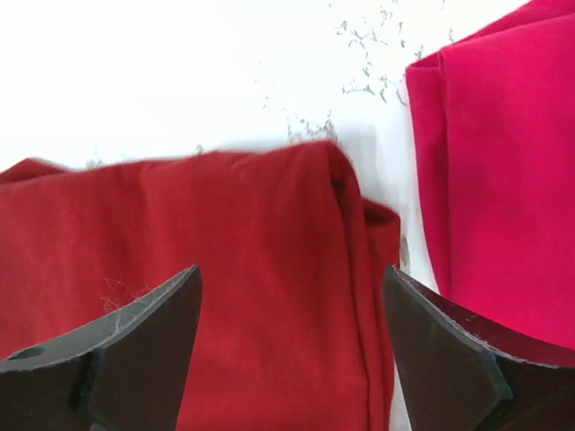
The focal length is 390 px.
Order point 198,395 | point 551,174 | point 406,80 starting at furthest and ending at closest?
point 198,395 → point 406,80 → point 551,174

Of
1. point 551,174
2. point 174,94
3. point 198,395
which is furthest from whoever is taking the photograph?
point 174,94

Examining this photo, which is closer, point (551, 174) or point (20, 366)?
point (20, 366)

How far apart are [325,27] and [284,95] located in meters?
0.04

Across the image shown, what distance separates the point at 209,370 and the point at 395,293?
11.6cm

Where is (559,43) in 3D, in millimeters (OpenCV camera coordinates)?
(96, -61, 136)

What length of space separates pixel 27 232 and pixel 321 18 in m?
0.20

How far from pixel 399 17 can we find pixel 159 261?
170mm

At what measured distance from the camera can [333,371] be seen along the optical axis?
0.590 feet

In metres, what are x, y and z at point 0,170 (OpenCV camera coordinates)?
(-0.194, -0.030, 0.267)

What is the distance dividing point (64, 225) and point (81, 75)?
93mm

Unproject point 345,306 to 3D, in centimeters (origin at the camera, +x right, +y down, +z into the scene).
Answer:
(2.7, 4.2, 17.8)

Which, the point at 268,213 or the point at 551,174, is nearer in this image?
the point at 551,174

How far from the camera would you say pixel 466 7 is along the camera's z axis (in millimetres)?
174

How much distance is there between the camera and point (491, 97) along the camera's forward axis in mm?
143

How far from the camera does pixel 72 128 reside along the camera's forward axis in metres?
0.25

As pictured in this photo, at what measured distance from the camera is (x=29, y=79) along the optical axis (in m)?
0.26

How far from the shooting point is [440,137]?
168mm

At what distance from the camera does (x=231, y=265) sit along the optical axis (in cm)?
19.3

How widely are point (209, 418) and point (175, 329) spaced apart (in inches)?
4.27

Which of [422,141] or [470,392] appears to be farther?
[422,141]

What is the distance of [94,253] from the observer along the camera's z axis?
221 mm

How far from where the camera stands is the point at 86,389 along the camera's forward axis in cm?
6.9
